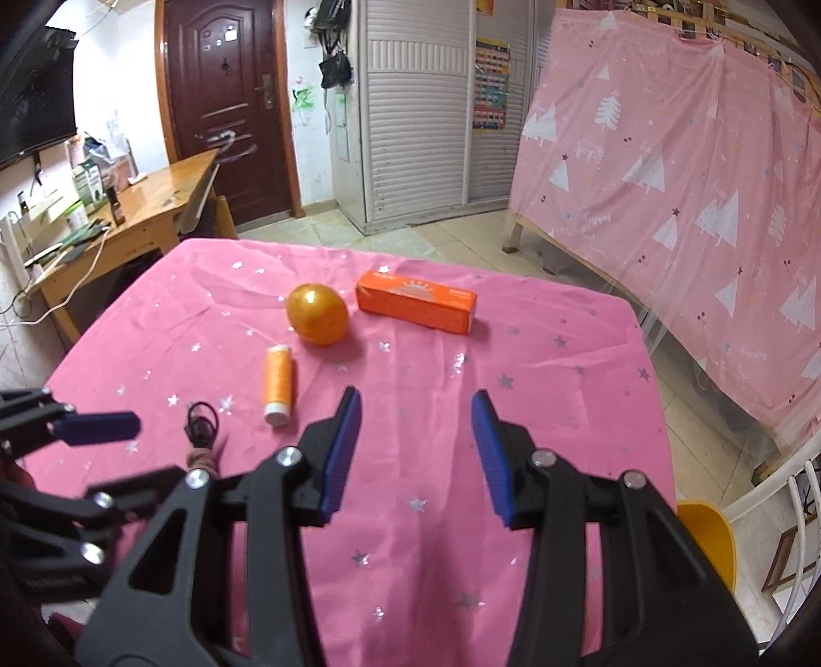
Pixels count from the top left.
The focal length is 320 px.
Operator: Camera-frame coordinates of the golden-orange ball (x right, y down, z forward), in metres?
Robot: (-0.065, -0.008, 0.204)
